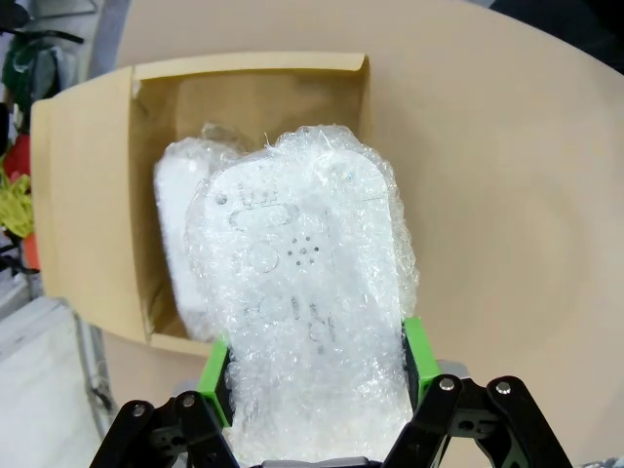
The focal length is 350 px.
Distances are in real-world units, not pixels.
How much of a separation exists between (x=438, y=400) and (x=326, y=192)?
0.075 metres

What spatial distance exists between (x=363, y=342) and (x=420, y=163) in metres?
0.238

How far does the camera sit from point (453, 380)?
0.098m

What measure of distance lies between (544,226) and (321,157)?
0.317 meters

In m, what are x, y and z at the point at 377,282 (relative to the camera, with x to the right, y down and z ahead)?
(0.022, 0.015, 0.124)

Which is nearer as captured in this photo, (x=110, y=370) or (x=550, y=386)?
(x=550, y=386)

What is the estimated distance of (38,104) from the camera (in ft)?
0.962

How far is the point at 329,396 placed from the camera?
0.415ft

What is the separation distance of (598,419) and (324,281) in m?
0.600

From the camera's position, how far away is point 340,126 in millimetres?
315

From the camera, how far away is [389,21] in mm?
287

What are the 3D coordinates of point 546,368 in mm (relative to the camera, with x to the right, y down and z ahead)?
(296, 164, 367)

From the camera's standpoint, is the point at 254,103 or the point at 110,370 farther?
the point at 110,370

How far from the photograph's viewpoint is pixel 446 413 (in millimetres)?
85

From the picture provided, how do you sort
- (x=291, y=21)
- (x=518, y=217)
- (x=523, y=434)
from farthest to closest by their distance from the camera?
1. (x=518, y=217)
2. (x=291, y=21)
3. (x=523, y=434)

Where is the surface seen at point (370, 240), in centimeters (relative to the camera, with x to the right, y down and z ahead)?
(1.9, 0.0, 12.2)

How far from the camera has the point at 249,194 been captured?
0.120 metres

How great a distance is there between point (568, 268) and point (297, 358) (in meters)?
0.362

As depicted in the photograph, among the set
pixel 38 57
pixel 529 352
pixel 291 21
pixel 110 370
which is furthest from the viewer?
pixel 38 57

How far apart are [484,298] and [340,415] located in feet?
0.917

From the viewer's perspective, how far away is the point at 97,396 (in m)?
1.498

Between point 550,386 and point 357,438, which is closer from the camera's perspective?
point 357,438

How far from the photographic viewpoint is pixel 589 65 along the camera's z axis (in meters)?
0.271
